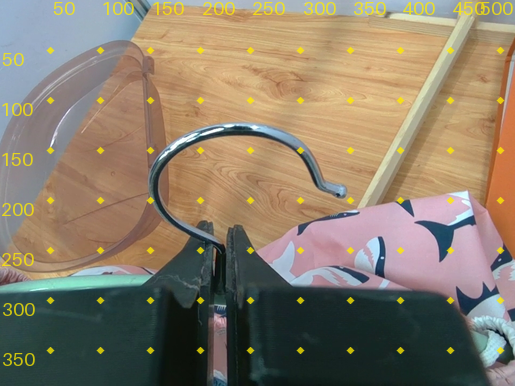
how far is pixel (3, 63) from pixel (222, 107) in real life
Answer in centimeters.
44.3 centimetres.
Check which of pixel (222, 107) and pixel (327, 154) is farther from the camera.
Pixel (222, 107).
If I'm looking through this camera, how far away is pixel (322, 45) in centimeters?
60.3 centimetres.
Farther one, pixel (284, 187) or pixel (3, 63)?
Pixel (3, 63).
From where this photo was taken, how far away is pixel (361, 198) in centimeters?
48.9 centimetres.
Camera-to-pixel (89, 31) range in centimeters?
75.0 centimetres.
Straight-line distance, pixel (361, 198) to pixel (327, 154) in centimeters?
8.6 centimetres.
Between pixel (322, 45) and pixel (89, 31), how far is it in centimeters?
52.9 centimetres.
